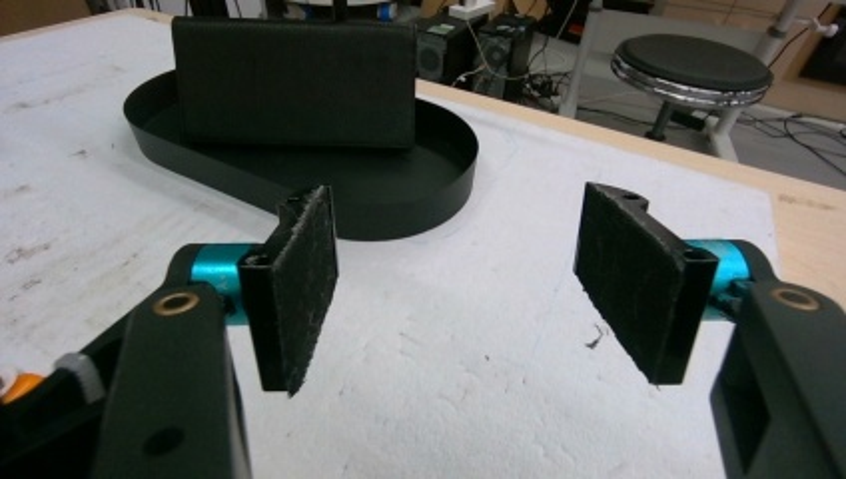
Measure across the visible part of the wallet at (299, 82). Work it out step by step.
Real size ≈ 18.2 cm
Endpoints: (177, 80), (413, 84)
Size in the image = sqrt((413 - 177)^2 + (84 - 80)^2) = 236 px
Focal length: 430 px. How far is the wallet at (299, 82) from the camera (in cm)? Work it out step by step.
Depth = focal length * real size / size in the image = 430 * 18.2 / 236 = 33.2 cm
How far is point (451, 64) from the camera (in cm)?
158.5
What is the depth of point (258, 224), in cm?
28.4
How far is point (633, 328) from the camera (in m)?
0.088
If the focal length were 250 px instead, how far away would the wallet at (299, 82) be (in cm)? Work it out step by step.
Depth = focal length * real size / size in the image = 250 * 18.2 / 236 = 19.3 cm
